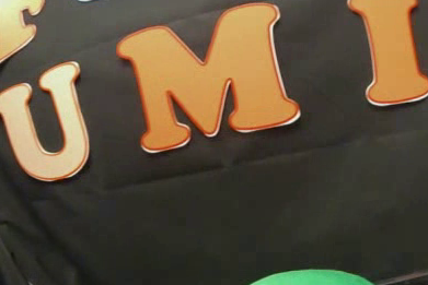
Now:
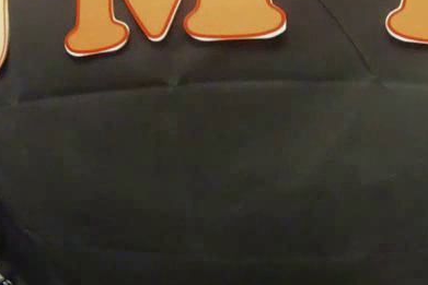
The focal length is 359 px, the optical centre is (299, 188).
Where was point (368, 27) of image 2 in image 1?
[355, 101]
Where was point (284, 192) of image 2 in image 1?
[324, 229]
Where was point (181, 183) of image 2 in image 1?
[247, 234]
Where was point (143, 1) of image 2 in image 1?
[196, 107]
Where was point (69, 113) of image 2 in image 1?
[149, 194]
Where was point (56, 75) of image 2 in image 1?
[135, 167]
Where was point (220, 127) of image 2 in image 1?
[269, 189]
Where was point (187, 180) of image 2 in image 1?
[252, 231]
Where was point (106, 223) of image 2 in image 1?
[191, 274]
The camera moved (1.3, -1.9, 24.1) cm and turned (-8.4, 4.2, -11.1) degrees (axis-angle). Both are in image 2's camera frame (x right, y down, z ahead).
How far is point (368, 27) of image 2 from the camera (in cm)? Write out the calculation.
Same point in image 1: (355, 101)
Lens distortion: too large to triangulate
Depth by eye ≈ 50.3 cm
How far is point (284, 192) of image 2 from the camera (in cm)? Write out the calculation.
Same point in image 1: (324, 229)
Lens distortion: too large to triangulate
Depth by eye ≈ 64.3 cm
